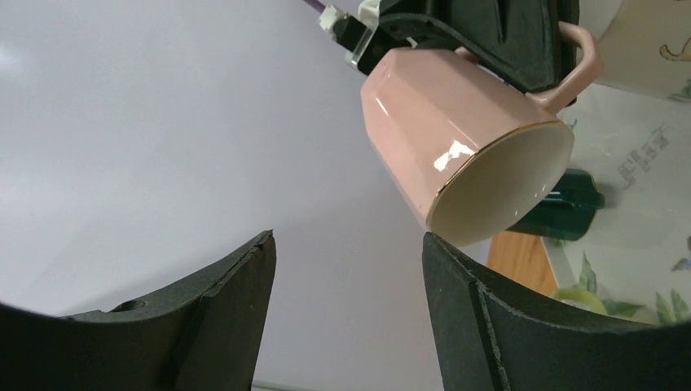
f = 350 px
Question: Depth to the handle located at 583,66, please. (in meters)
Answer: I'd say 0.15 m.

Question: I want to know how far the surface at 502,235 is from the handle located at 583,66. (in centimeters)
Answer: Estimated: 47 cm.

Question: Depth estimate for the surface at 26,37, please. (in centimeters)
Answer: About 61 cm from the camera.

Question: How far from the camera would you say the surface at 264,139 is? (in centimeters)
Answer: It's 62 cm away.

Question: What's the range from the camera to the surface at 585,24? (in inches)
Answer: Somewhere near 10 in.

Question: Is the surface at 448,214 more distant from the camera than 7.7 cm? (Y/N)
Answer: Y.

